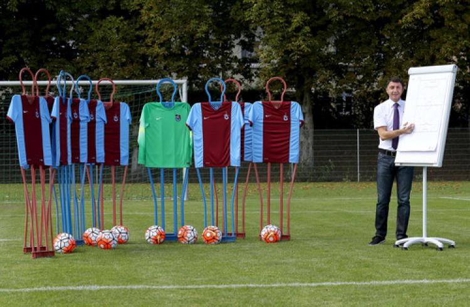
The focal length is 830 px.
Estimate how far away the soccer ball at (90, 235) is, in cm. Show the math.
Endpoints: (92, 227), (92, 246)
Actual size ≈ 25.5 cm
Size in the image = 246 - 227 = 19 px
Depth = focal length · actual size / size in the image = 830 · 25.5 / 19 = 1113.9 cm
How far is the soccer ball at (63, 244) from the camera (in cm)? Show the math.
Endpoints: (53, 243), (75, 243)
Actual size ≈ 27.2 cm
Size in the image = 75 - 53 = 22 px
Depth = focal length · actual size / size in the image = 830 · 27.2 / 22 = 1026.2 cm
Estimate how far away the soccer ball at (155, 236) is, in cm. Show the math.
Endpoints: (144, 234), (165, 234)
Actual size ≈ 28.2 cm
Size in the image = 165 - 144 = 21 px
Depth = focal length · actual size / size in the image = 830 · 28.2 / 21 = 1114.6 cm
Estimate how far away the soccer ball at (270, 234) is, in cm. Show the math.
Endpoints: (260, 234), (280, 234)
Actual size ≈ 28.0 cm
Size in the image = 280 - 260 = 20 px
Depth = focal length · actual size / size in the image = 830 · 28.0 / 20 = 1162.0 cm
